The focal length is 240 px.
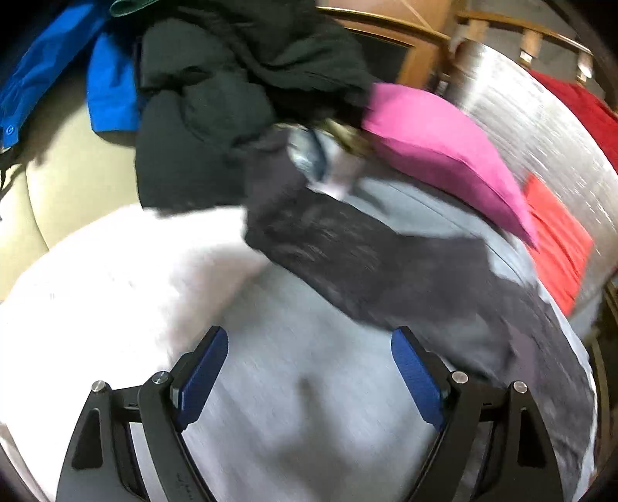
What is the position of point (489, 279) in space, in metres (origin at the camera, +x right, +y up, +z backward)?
(0.184, -0.016, -0.190)

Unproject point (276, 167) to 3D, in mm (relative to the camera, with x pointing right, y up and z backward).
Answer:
(-33, 100, -230)

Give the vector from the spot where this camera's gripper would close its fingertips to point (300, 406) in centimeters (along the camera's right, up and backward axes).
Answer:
(-0.5, -6.4, -1.3)

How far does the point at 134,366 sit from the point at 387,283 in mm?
236

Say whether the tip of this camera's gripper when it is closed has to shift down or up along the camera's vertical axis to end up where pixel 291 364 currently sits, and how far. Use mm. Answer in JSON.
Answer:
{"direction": "down", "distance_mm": 41}

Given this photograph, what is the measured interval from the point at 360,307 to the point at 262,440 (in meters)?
0.137

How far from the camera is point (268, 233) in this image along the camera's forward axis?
24.4 centimetres

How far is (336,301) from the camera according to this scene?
212 mm

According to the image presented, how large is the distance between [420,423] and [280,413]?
0.109m

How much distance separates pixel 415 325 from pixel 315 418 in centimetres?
10.6

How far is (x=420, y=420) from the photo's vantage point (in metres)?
0.142

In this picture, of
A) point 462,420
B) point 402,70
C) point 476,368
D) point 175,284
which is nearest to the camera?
point 462,420

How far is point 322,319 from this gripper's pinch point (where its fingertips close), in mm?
72

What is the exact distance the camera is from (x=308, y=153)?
309mm

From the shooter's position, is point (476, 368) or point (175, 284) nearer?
point (476, 368)

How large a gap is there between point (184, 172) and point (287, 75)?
168 millimetres

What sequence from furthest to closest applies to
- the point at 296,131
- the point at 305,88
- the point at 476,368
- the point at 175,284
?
the point at 296,131 > the point at 305,88 > the point at 175,284 > the point at 476,368

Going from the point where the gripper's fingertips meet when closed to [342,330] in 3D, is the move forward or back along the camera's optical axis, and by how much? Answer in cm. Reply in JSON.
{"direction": "forward", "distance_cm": 6.5}

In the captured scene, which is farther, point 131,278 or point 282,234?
point 282,234

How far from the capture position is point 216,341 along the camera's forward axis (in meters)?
0.092

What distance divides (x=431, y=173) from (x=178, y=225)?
0.319 meters

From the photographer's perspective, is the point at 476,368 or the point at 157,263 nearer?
the point at 476,368

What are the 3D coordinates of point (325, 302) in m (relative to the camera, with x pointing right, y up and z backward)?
(0.015, -0.035, -0.213)

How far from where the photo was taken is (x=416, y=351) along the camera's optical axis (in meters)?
0.084

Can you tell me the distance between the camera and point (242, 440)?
11.9cm

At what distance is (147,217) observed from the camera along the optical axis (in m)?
0.224

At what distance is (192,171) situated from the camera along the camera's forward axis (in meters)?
0.188
